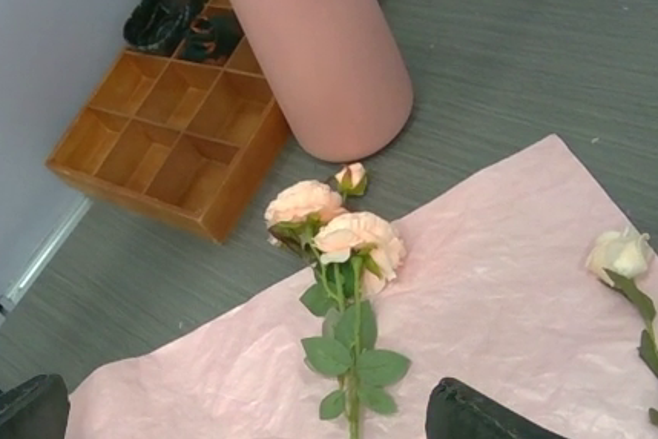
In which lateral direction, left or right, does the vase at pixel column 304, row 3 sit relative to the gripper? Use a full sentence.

The side of the gripper that the vase at pixel column 304, row 3 is on is the right.

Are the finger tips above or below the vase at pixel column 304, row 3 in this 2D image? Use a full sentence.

The finger tips appear below the vase at pixel column 304, row 3 in the 2D image.

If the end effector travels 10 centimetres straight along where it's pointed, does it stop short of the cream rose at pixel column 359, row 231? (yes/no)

Yes.

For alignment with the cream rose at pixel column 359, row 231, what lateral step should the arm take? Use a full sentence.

Laterally, the cream rose at pixel column 359, row 231 lies away from the gripper tips by 9.3 centimetres to the right.

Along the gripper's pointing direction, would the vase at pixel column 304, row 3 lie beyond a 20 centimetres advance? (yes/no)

Yes.

